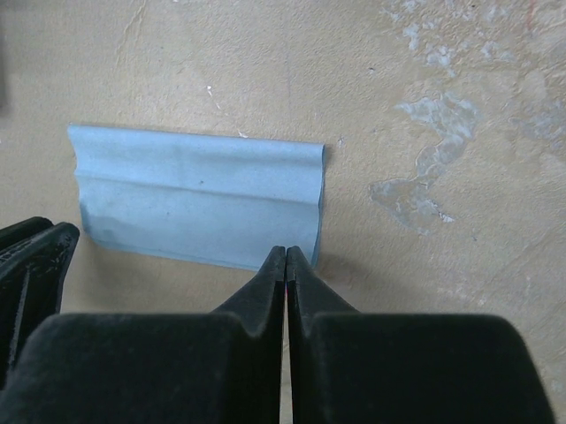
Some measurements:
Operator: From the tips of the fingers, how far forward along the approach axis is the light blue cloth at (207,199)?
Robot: The approach depth from the fingertips to the light blue cloth at (207,199) is about 3.7 cm.
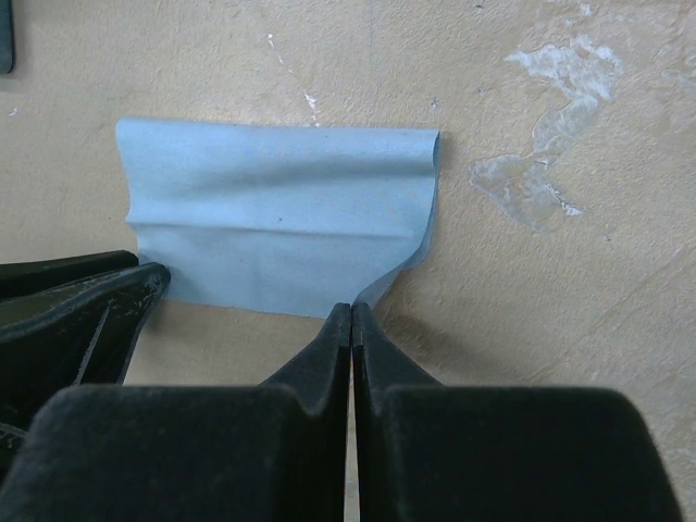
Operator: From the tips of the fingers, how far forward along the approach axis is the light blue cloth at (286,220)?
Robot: The approach depth from the fingertips to the light blue cloth at (286,220) is about 4.0 cm.
